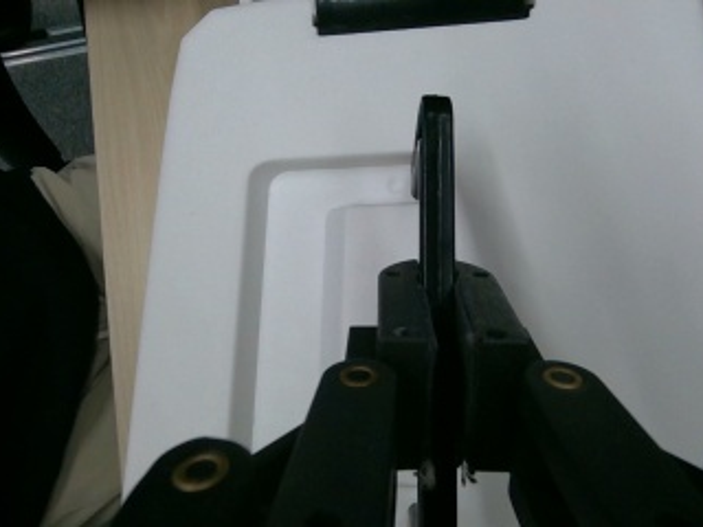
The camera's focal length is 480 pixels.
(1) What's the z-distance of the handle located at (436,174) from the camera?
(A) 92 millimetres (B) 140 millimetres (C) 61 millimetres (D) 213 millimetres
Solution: A
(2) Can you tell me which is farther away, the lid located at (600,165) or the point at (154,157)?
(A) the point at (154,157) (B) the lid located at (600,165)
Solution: A
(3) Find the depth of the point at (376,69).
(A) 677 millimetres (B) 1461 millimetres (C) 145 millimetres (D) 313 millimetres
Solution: C
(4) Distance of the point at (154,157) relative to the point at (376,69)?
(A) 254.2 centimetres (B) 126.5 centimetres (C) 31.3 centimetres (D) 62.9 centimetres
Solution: C
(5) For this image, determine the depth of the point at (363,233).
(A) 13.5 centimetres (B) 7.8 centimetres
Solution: A
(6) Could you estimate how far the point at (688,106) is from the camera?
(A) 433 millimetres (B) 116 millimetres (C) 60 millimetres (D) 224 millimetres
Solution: B
